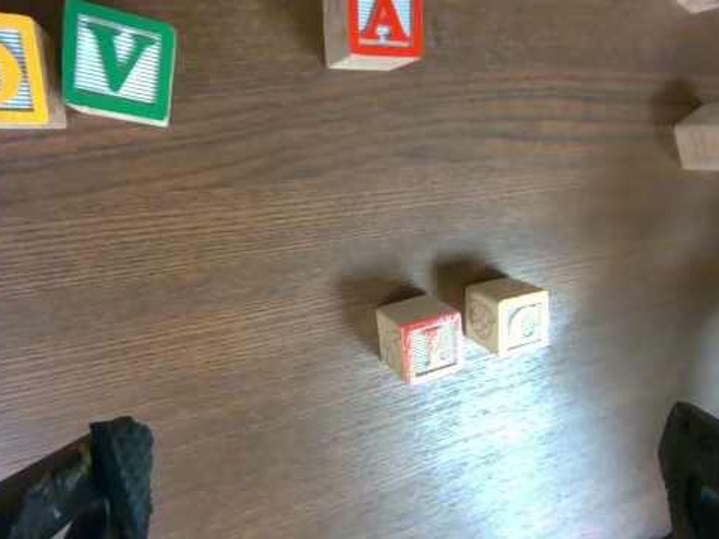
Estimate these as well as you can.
<question>Which is nearer to the fingertips of the gripper, the block seen at [117, 44] or the small cube seen at [417, 322]?</question>
<answer>small cube</answer>
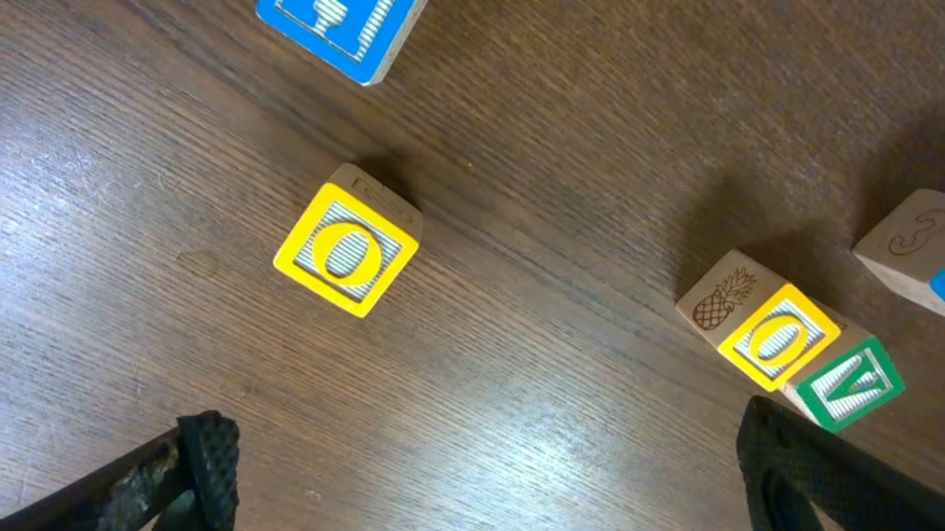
<question>Which is nearer to the fingertips of the gripper, the small cube seen at [848, 382] or the block seen at [349, 248]?</question>
<answer>block</answer>
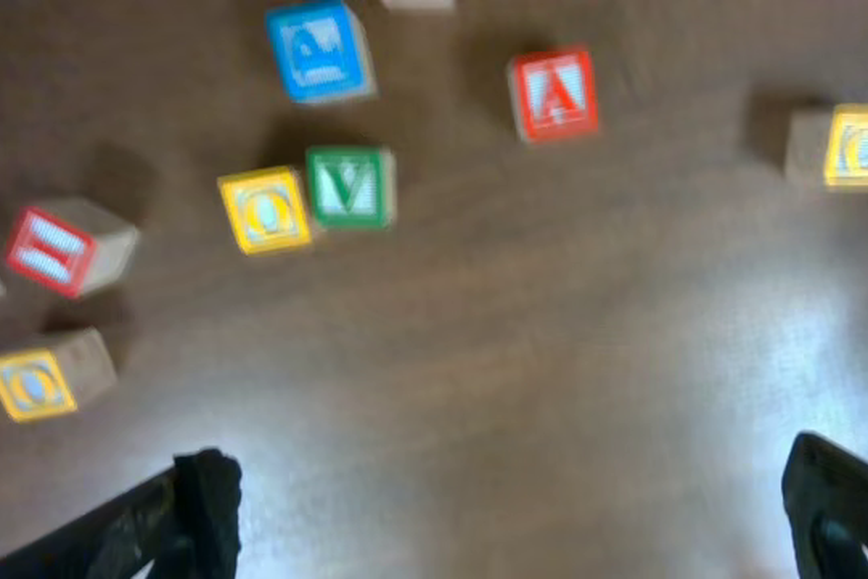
<question>Which is nearer to the fingertips of the gripper, the block seen at [53, 375] or the yellow cube seen at [261, 193]?</question>
<answer>yellow cube</answer>
